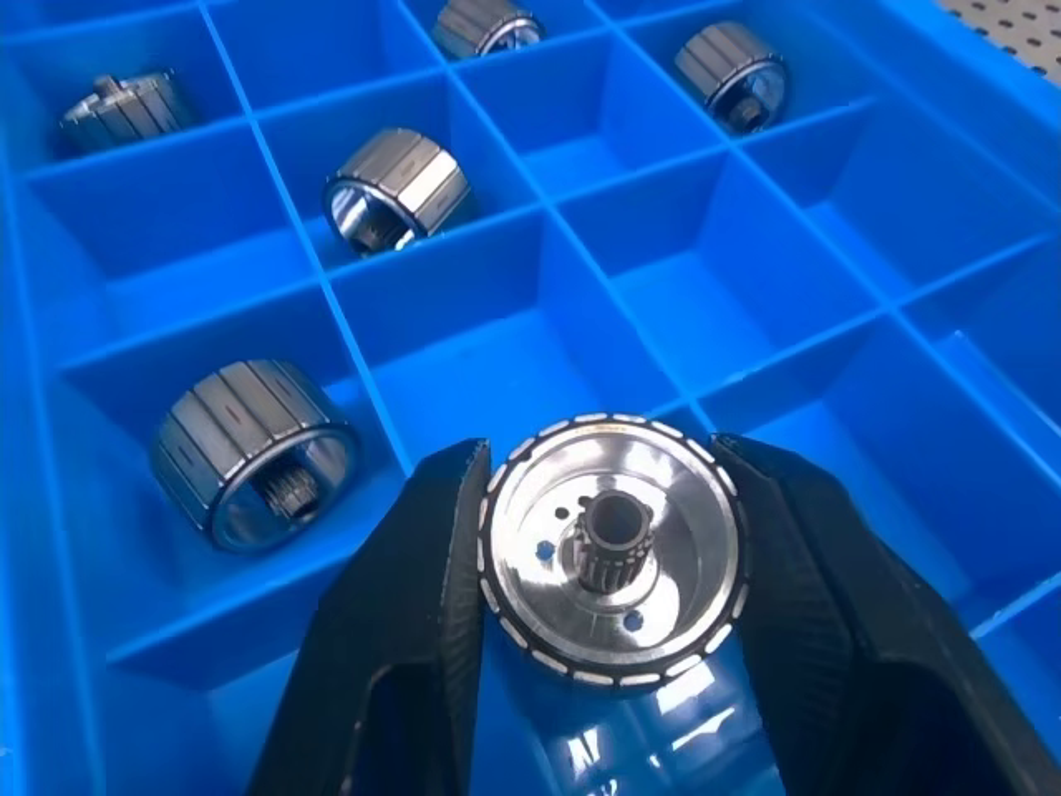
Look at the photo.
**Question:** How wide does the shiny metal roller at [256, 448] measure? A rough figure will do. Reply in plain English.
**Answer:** The shiny metal roller at [256, 448] is roughly 3 cm across.

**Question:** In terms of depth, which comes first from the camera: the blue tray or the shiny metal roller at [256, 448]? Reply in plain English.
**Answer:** Out of the blue tray and the shiny metal roller at [256, 448], closest to the camera is the shiny metal roller.

